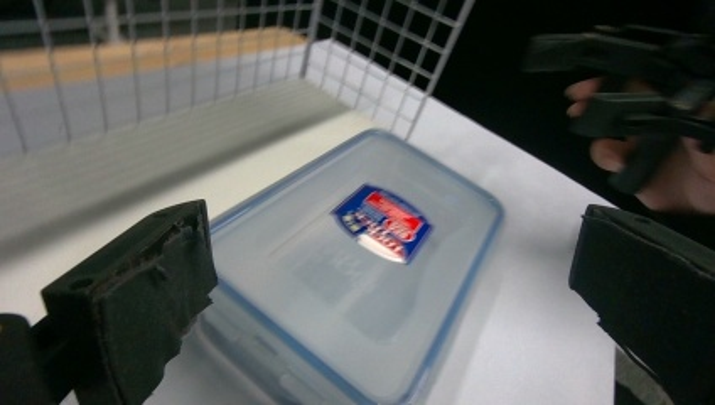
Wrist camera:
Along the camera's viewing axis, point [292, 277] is 0.170 m out.
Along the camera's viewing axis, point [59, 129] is 0.269 m out.
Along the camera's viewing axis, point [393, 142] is 0.288 m out.
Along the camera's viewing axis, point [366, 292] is 0.176 m out.
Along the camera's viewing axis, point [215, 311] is 0.155 m out.
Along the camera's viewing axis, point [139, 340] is 0.062 m out.
